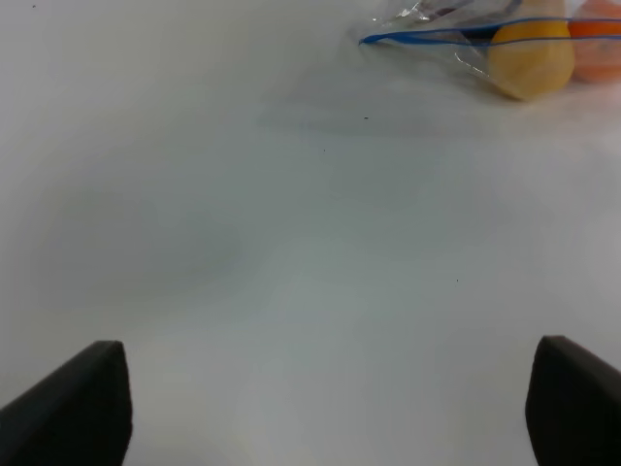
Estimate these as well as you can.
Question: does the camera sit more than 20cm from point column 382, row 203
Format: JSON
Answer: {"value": true}

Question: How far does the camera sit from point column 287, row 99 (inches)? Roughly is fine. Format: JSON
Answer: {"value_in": 18}

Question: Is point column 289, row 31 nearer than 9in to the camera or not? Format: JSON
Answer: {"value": false}

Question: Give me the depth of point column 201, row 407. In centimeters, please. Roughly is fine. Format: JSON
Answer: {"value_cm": 31}

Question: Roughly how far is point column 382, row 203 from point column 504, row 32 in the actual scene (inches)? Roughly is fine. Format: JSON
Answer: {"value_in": 7}

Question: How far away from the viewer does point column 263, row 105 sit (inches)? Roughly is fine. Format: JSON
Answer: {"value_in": 18}

